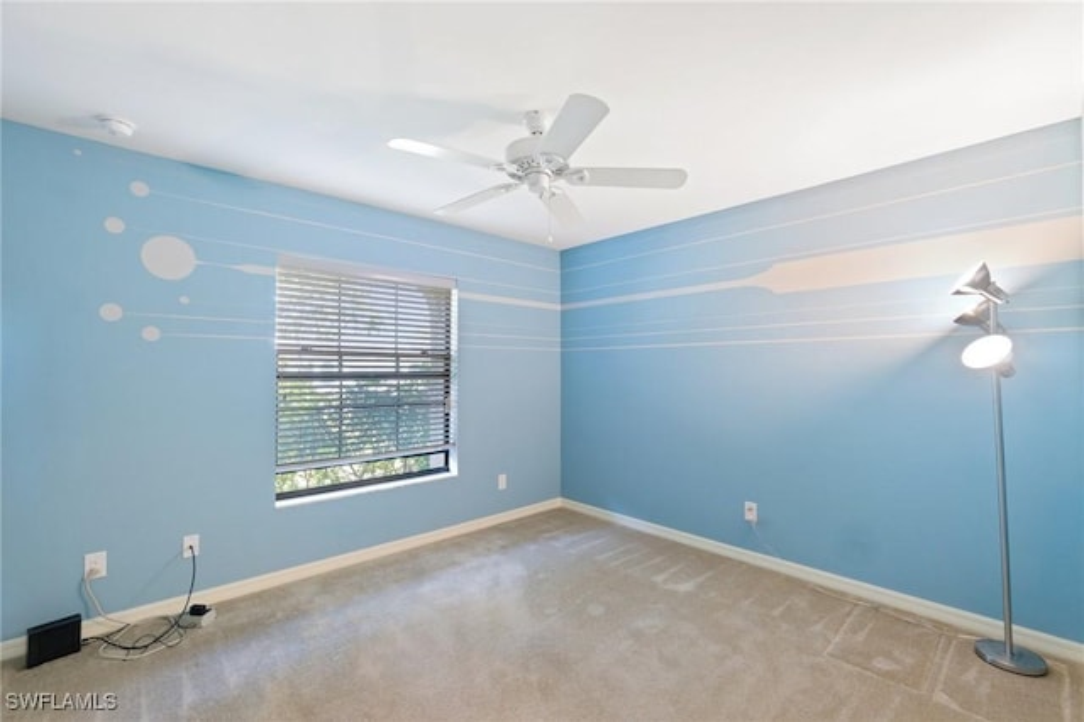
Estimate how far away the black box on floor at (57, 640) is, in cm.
212.3
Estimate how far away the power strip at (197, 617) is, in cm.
245.9
